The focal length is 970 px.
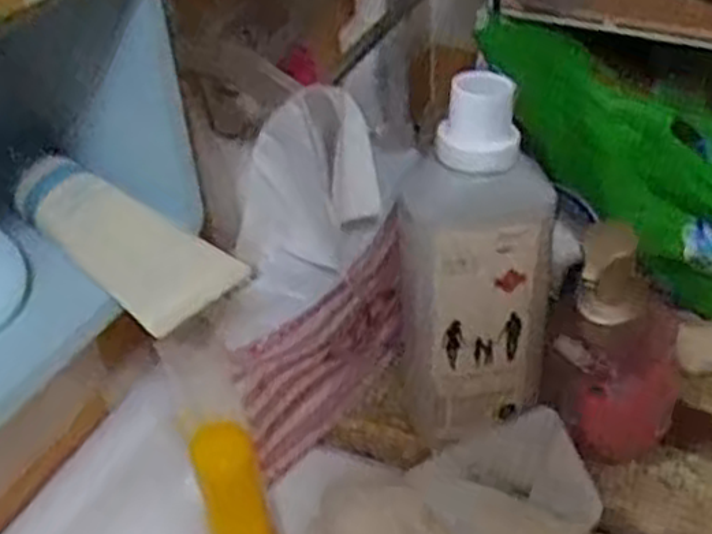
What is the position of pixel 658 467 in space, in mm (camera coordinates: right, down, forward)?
(217, 144, 675)

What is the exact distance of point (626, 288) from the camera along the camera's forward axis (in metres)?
0.596

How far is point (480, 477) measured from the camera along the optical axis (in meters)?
0.690

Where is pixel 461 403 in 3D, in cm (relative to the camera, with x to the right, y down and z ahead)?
(7.3, 9.5, 66.6)

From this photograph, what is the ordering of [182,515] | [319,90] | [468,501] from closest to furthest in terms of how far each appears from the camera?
1. [319,90]
2. [468,501]
3. [182,515]

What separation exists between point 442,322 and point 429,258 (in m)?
0.050

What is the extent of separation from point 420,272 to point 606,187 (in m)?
0.139

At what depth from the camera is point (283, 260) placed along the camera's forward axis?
2.018 feet

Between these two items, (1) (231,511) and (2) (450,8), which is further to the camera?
(2) (450,8)

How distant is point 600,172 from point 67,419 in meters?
0.407

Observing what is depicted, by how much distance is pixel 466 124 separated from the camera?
55.6 centimetres

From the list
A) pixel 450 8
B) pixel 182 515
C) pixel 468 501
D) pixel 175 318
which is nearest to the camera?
pixel 175 318

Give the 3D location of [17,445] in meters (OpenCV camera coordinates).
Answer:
(-0.226, 0.120, 0.668)

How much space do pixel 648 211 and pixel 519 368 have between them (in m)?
0.136

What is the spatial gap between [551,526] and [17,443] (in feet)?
1.194

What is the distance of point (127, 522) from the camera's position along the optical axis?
2.367ft

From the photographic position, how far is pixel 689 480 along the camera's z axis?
0.670 meters

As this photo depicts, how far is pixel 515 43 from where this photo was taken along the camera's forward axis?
63.1 cm

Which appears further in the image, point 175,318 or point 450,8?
point 450,8

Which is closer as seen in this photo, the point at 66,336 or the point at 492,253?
the point at 66,336

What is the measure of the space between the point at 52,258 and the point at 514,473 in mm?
351

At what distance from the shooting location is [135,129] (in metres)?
0.506

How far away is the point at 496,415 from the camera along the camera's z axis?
67.9cm
